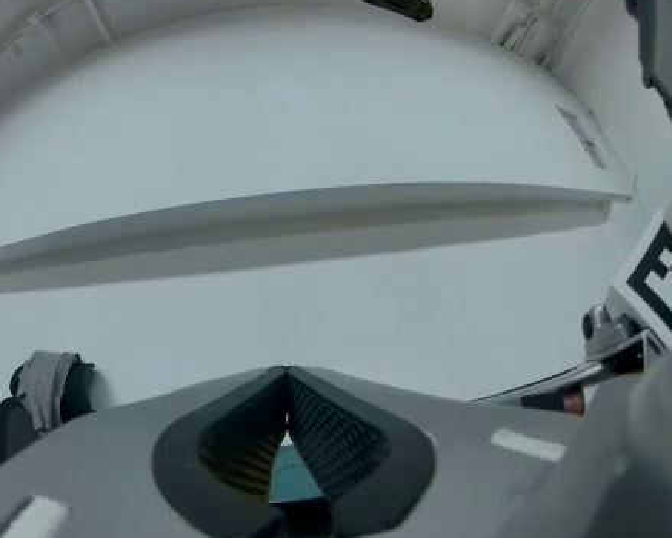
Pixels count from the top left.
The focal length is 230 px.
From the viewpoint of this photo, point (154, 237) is 65.1 cm away.
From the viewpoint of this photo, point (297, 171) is 62.6 cm away.
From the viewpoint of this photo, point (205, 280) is 65.3 cm away.
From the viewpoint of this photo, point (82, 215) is 45.8 cm away.
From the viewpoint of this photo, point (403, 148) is 72.9 cm away.
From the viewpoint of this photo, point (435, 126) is 80.5 cm away.
